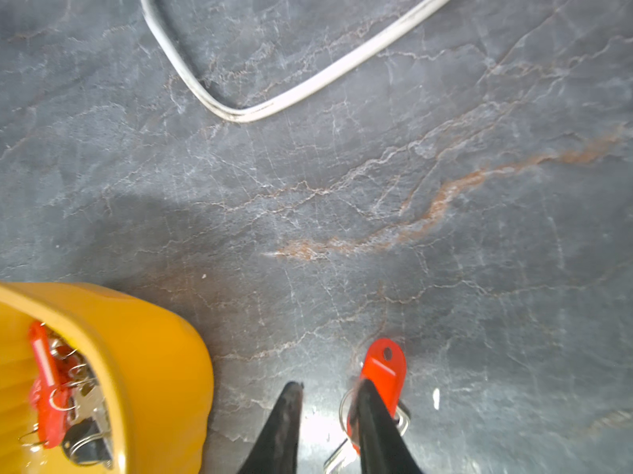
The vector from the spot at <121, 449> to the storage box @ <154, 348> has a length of 3.9 cm.
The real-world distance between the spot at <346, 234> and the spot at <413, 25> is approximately 10.7 cm.
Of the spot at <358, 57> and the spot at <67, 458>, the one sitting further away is the spot at <67, 458>.
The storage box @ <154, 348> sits 12.8 cm from the camera.
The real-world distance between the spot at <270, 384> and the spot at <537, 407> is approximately 12.9 cm.
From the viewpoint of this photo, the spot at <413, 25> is 13.5 cm away.
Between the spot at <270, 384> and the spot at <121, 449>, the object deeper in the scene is the spot at <270, 384>.
